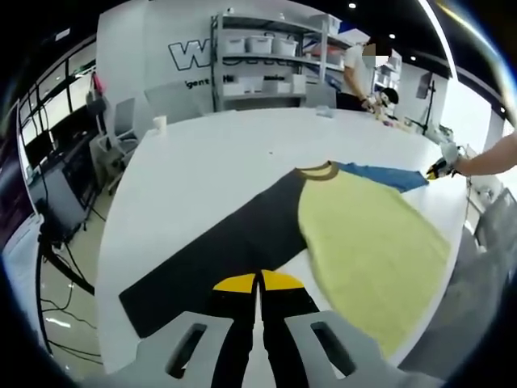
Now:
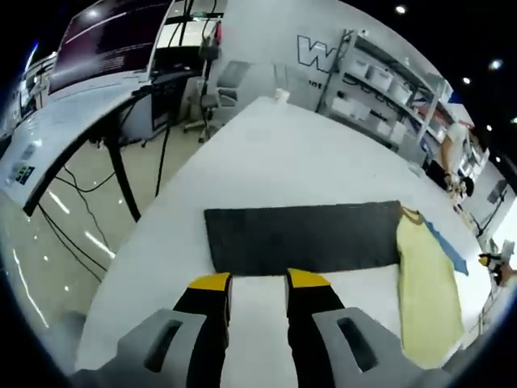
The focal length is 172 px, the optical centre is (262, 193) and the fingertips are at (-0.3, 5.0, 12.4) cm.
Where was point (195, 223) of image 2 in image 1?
[119, 310]
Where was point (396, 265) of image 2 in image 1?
[305, 251]
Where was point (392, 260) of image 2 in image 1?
[299, 248]
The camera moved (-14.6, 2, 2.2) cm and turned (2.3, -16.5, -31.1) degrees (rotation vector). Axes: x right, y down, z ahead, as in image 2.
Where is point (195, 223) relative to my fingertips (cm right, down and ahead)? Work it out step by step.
Match in image 1: (119, 310)
Lens distortion: too large to triangulate
Estimated depth ≈ 19.4 cm
Right of the camera ≈ -8.1 cm
Down from the camera ≈ 3.6 cm
From the fingertips = (right, down, depth) − fingertips = (-8.1, 3.6, 19.4) − (-0.3, 5.0, 12.4) = (-7.8, -1.4, 7.0) cm
Between the fingers? no
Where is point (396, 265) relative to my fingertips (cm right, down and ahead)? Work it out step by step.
Match in image 1: (305, 251)
Lens distortion: too large to triangulate
Estimated depth ≈ 20.7 cm
Right of the camera ≈ 22.9 cm
Down from the camera ≈ 12.3 cm
From the fingertips = (right, down, depth) − fingertips = (22.9, 12.3, 20.7) − (-0.3, 5.0, 12.4) = (23.2, 7.3, 8.3) cm
Between the fingers? no
